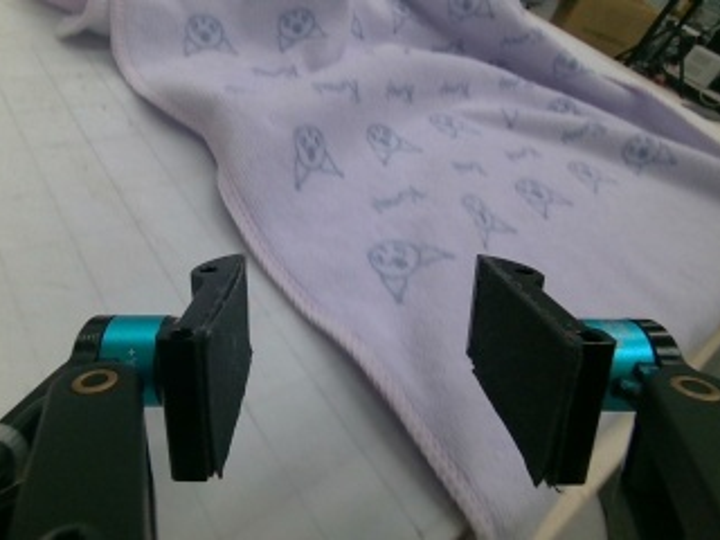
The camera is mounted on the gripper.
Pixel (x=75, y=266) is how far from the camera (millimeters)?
approx. 133mm
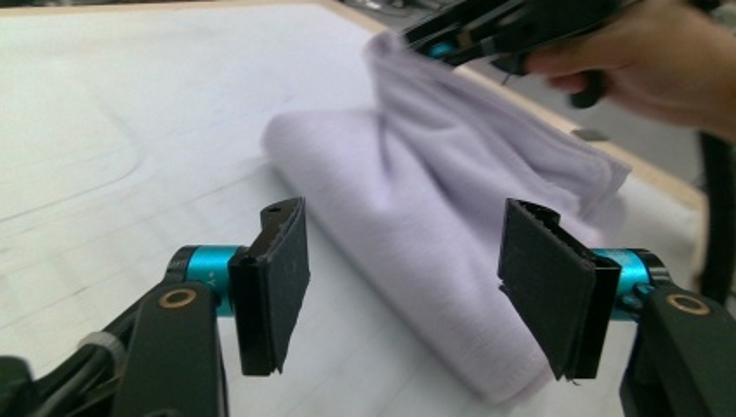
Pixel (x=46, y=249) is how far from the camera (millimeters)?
approx. 165mm
